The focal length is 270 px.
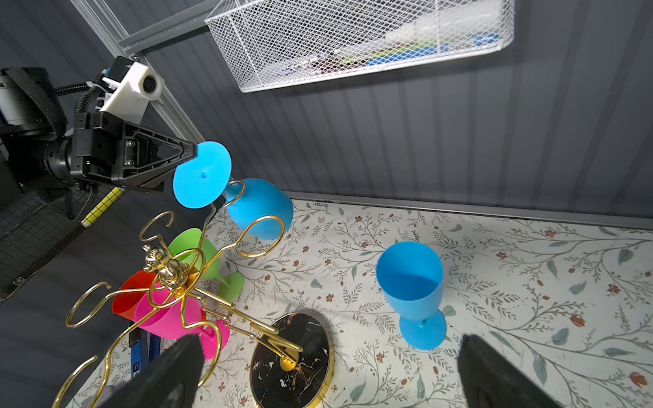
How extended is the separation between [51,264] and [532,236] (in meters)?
0.998

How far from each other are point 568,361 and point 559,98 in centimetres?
34.5

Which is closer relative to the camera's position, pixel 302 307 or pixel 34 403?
pixel 302 307

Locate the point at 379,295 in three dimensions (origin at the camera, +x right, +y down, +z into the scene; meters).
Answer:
(0.102, 0.163, 0.507)

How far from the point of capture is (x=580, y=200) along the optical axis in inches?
18.78

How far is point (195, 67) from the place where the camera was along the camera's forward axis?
0.638m

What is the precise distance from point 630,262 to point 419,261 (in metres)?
0.335

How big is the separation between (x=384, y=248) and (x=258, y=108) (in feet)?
1.422

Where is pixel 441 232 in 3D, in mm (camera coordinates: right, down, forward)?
(238, 56, 546)

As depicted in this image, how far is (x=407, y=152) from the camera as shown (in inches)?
22.07

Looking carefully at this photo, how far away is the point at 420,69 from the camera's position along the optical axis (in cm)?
43.3

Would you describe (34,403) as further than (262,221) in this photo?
Yes

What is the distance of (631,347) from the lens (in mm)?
341

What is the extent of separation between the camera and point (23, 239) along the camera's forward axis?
0.446 metres

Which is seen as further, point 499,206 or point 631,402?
point 499,206

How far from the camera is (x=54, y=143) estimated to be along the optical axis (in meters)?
0.304

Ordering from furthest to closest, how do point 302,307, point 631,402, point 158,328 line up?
point 302,307 → point 158,328 → point 631,402

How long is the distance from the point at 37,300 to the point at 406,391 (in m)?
0.773

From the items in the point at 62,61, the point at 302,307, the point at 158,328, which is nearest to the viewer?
the point at 158,328

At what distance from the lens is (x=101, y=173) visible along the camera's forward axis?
289 mm

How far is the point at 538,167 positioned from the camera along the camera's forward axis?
18.29 inches

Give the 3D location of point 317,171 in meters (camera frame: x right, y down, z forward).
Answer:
(-0.026, -0.085, 0.731)

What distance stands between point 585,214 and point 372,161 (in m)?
0.417
